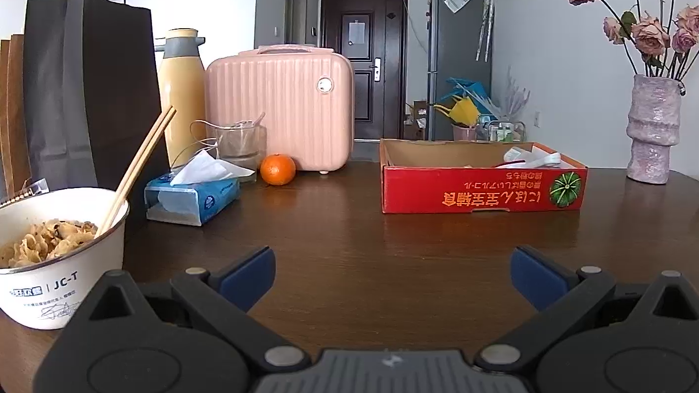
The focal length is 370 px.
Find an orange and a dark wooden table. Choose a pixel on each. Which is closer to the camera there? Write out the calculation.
Orange: pixel (278, 169), depth ≈ 63.6 cm
Dark wooden table: pixel (396, 258), depth ≈ 40.6 cm
Comparison: 40.6 < 63.6
Closer to the camera: dark wooden table
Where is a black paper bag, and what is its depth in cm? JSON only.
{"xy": [89, 90], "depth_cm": 31.4}
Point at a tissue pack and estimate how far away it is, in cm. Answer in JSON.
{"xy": [193, 196], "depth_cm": 44.2}
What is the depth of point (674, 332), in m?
0.053
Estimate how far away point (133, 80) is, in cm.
43.9
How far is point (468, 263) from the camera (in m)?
0.393
